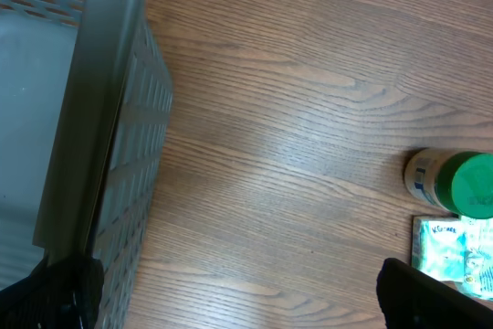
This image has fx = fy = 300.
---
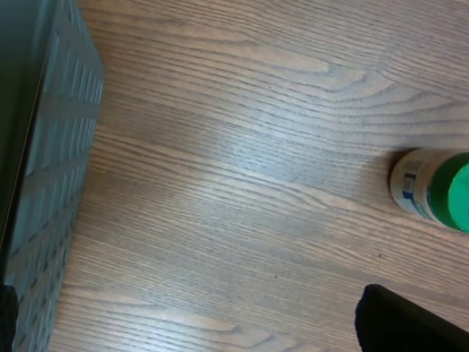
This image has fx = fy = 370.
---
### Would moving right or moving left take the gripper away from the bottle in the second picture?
Left.

